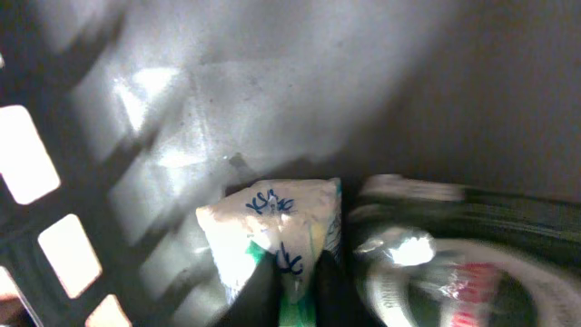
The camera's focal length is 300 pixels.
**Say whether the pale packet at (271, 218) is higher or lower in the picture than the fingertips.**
higher

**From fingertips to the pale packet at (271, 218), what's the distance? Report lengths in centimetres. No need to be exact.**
roughly 2 cm

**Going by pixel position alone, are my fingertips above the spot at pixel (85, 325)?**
yes

